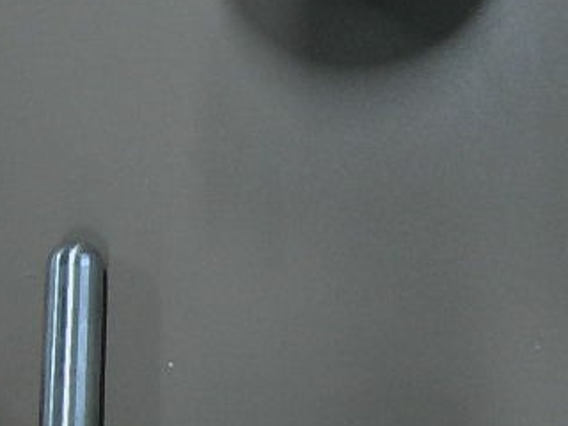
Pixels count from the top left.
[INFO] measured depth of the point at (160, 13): 15.8 inches
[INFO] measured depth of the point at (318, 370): 14.2 inches
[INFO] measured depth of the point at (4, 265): 15.6 inches
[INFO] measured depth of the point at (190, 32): 15.6 inches
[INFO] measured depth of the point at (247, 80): 15.3 inches
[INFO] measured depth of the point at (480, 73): 14.4 inches
